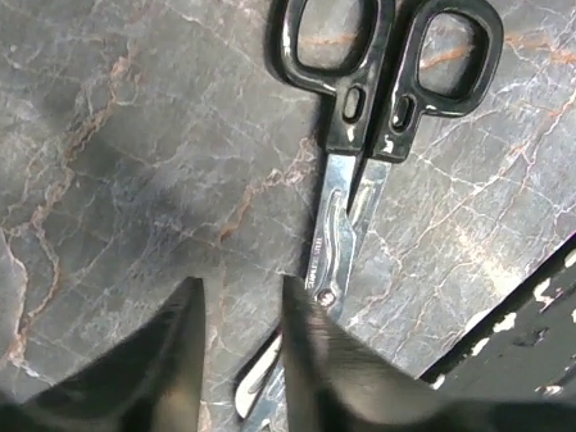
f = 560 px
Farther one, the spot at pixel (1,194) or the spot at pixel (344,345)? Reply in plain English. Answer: As for the spot at pixel (1,194) and the spot at pixel (344,345), the farther away is the spot at pixel (1,194).
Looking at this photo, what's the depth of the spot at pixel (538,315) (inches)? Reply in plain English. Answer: The camera is separated from the spot at pixel (538,315) by 8.0 inches.
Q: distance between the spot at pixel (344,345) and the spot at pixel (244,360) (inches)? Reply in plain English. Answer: Between the spot at pixel (344,345) and the spot at pixel (244,360), the distance is 3.2 inches.
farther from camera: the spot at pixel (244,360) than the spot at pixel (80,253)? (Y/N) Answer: Y
